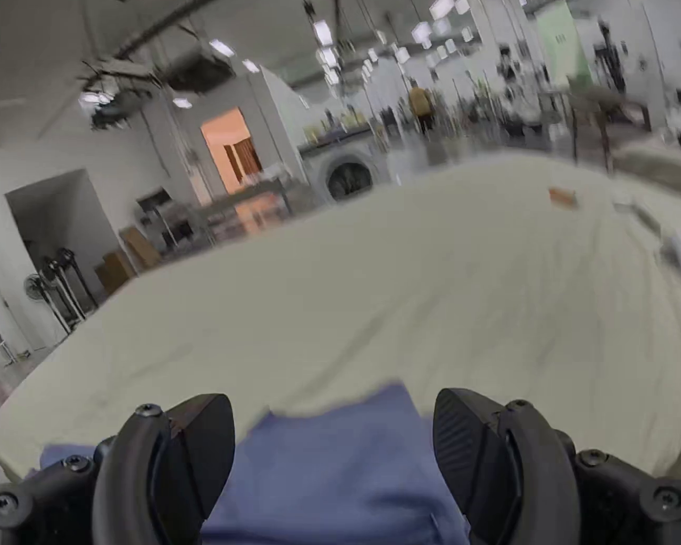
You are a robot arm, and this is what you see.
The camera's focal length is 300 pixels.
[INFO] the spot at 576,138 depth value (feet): 5
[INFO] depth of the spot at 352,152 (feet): 7
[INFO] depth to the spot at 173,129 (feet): 19
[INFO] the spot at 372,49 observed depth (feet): 23
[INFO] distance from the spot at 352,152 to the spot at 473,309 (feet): 6
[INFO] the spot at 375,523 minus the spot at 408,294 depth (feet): -1
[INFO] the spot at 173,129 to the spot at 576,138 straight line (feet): 24
